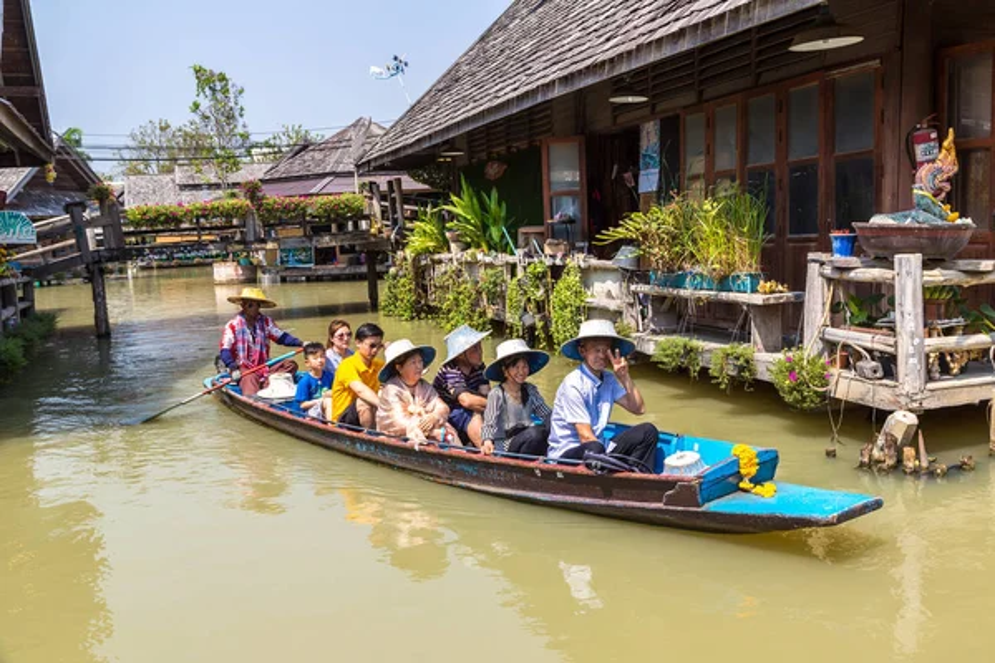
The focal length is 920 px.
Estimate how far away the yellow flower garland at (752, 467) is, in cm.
559.8
